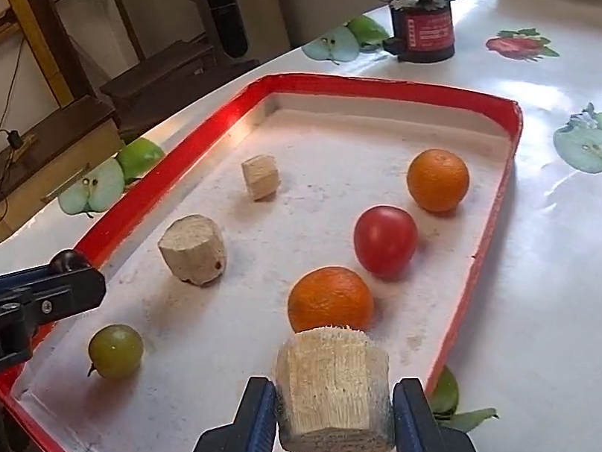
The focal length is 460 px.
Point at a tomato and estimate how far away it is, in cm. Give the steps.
Position in the image: (387, 232)
Endpoints: (366, 268), (402, 209)
Span in pixels = √((402 − 366)² + (268 − 209)²) = 69 px
Real span ≈ 3.3 cm
Distance from the camera = focal length × real span ÷ span in pixels = 460 × 3.3 ÷ 69 = 22.0 cm
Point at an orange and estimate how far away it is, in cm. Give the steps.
Position in the image: (328, 295)
Endpoints: (287, 300), (371, 298)
Span in pixels = √((371 − 287)² + (300 − 298)²) = 84 px
Real span ≈ 3.5 cm
Distance from the camera = focal length × real span ÷ span in pixels = 460 × 3.5 ÷ 84 = 19.2 cm
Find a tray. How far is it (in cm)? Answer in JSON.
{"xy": [346, 141], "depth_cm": 30.8}
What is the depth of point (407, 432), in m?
0.098
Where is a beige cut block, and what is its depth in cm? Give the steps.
Position in the image: (333, 377)
Endpoints: (278, 397), (389, 389)
Span in pixels = √((389 − 278)² + (397 − 389)²) = 111 px
Real span ≈ 2.9 cm
Distance from the camera = focal length × real span ÷ span in pixels = 460 × 2.9 ÷ 111 = 12.0 cm
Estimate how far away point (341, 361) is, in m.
0.116
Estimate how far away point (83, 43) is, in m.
1.620
